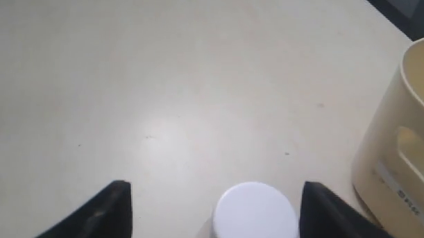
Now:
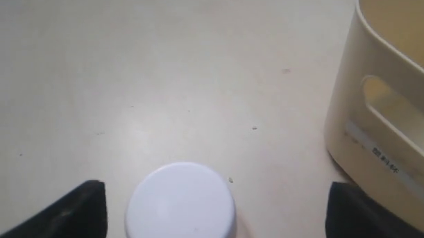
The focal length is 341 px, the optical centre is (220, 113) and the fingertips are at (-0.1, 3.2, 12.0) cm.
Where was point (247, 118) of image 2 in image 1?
[280, 143]
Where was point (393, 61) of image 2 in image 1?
out of view
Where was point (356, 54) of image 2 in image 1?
[394, 107]
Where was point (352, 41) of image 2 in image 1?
[392, 96]
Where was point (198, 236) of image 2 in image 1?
out of view
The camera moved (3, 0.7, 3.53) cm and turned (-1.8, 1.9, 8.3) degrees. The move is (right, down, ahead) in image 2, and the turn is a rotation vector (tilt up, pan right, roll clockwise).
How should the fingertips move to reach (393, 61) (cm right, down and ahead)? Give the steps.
Match in image 1: out of view, so can't triangulate
Estimated depth: about 18.8 cm
Right of the camera = (x - centre x) * depth / focal length = (393 - 220) * 18.8 / 341 = 9.5 cm
Down from the camera = (y - centre y) * depth / focal length = (61 - 113) * 18.8 / 341 = -2.9 cm
Offset = (right, down, depth) - fingertips = (9.5, -2.9, 18.8) - (-0.1, 3.2, 12.0) = (9.6, -6.1, 6.8) cm
Is that point where the fingertips would close? no
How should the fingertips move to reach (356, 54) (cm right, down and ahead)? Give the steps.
Match in image 1: (394, 107)
Lens distortion: small
Corrected for the turn = (394, 107) rotated by (1.8, -1.9, -8.3) degrees = (377, 73)
Parallax in x = 377 - 356 = 21 px
Pixels from centre = 377 - 220 = 157 px
Depth = (focal length * move right - pixels from centre * move ahead) / parallax = (341 * 3 - 157 * 3.53) / 21 = (1023 - 554.21) / 21 = 468.79 / 21 = 22.3 cm
Right of the camera = (x - centre x) * depth / focal length = (356 - 220) * 22.3 / 341 = 8.9 cm
Down from the camera = (y - centre y) * depth / focal length = (54 - 113) * 22.3 / 341 = -3.9 cm
Offset = (right, down, depth) - fingertips = (8.9, -3.9, 22.3) - (-0.1, 3.2, 12.0) = (9.0, -7.1, 10.3) cm
Is that point where the fingertips would close? no
